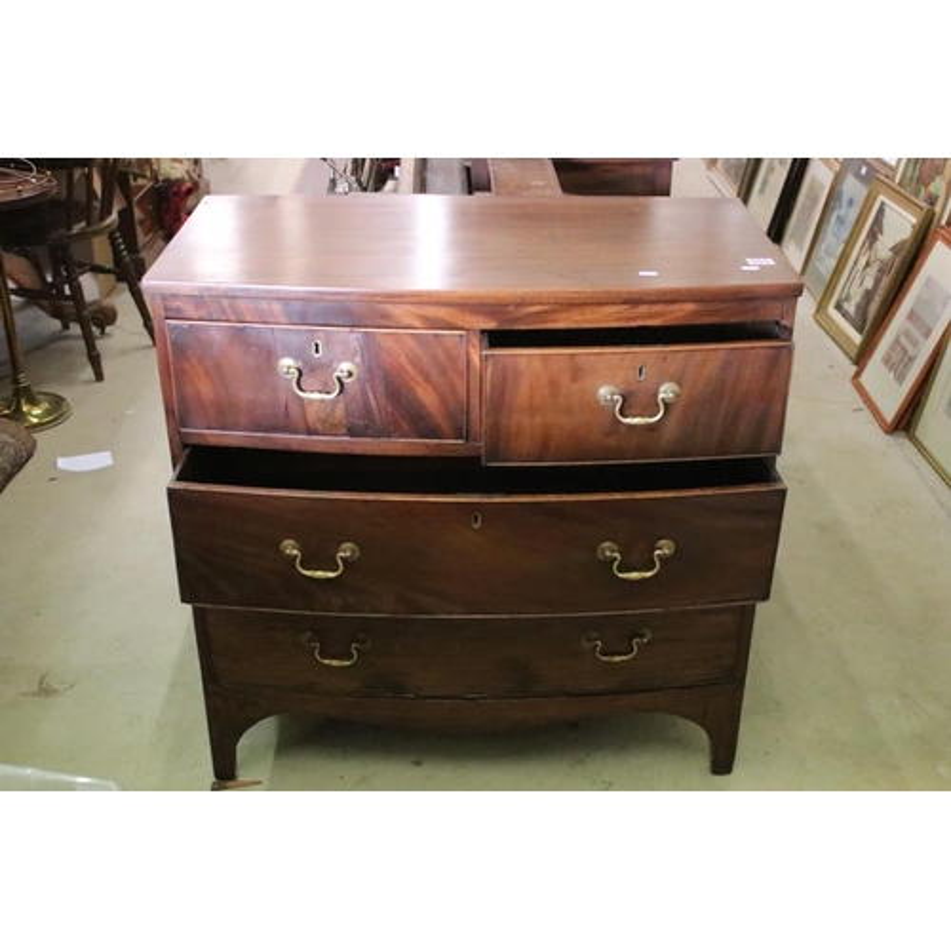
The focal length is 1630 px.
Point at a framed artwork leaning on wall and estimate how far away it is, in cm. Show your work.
Position in the image: (872, 267)
Endpoints: (839, 345), (902, 191)
Span in the image = sqrt((902 - 839)**2 + (345 - 191)**2) = 166 px
Physical span ~ 44.5 cm
Depth = focal length * physical span / span in the image = 1630 * 44.5 / 166 = 437.0 cm
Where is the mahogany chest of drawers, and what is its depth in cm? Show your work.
Position in the image: (476, 457)
Endpoints: (174, 451), (773, 457)
Span in the image = sqrt((773 - 174)**2 + (457 - 451)**2) = 599 px
Physical span ~ 89.5 cm
Depth = focal length * physical span / span in the image = 1630 * 89.5 / 599 = 243.5 cm
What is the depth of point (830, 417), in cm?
401.3
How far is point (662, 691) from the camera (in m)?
2.634
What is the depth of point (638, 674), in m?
2.609
